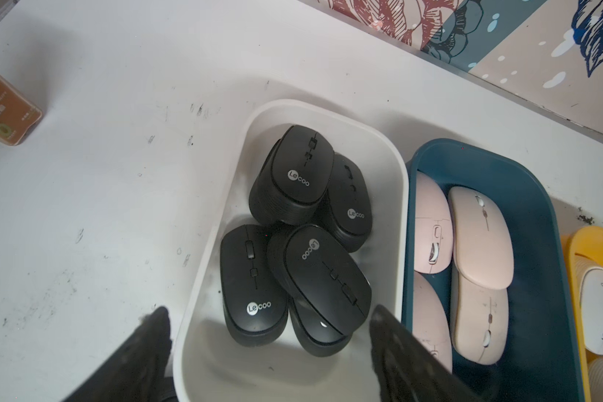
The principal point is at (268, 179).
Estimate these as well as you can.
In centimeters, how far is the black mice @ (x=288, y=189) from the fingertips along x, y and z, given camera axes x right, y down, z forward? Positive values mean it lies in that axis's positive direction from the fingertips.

1.7, -4.1, 11.2

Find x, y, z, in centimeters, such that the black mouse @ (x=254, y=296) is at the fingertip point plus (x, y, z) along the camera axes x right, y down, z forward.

-1.2, 4.4, 11.5

